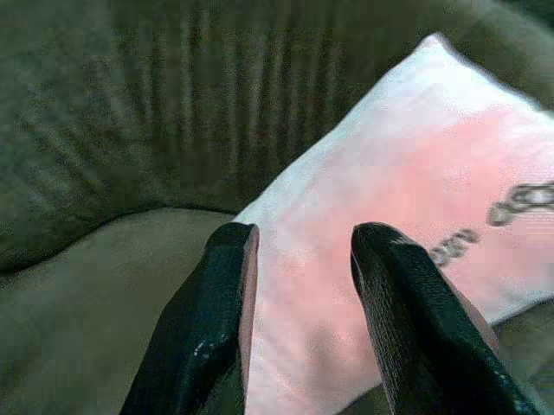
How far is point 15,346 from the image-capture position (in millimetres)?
412

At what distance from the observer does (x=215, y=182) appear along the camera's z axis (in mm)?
528

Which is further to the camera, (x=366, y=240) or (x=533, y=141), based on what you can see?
(x=533, y=141)

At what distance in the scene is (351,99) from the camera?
16.54 inches

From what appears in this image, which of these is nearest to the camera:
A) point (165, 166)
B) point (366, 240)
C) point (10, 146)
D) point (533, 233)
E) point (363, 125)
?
point (366, 240)

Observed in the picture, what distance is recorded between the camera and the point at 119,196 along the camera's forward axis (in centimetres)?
53.5

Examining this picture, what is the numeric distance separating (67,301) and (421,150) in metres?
0.456

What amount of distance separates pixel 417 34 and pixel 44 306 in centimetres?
55.8

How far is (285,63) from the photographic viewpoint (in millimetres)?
439

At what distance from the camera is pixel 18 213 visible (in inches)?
17.99

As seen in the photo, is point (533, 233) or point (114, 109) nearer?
point (533, 233)

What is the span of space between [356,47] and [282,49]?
9.1cm

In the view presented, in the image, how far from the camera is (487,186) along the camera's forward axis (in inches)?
9.99

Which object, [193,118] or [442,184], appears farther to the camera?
[193,118]

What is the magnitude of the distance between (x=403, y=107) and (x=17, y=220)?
1.608ft

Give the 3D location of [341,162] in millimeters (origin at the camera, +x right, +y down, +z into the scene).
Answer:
(58, -38, 318)

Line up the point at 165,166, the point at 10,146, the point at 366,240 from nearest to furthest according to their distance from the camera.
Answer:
the point at 366,240, the point at 10,146, the point at 165,166

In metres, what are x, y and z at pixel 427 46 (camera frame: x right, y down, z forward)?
(0.148, -0.156, 0.345)

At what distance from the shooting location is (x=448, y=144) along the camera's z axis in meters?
0.272

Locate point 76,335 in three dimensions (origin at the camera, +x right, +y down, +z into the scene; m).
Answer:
(-0.239, 0.158, 0.415)

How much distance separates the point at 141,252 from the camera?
0.507m

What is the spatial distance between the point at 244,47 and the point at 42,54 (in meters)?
0.244

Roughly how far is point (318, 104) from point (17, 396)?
1.532 feet
